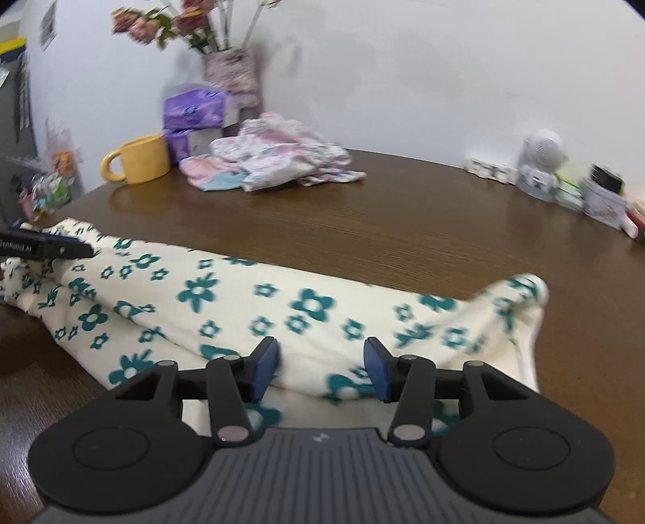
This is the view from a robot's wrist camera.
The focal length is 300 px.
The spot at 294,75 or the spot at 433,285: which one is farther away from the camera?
The spot at 294,75.
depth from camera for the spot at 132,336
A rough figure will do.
About 17 cm.
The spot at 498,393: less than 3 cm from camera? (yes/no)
No.
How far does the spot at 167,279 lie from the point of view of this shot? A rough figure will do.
About 21 cm.
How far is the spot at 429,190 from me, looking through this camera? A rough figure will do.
About 42 cm.
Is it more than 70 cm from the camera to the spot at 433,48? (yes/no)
No.
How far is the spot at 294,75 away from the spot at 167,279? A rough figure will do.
About 60 cm.
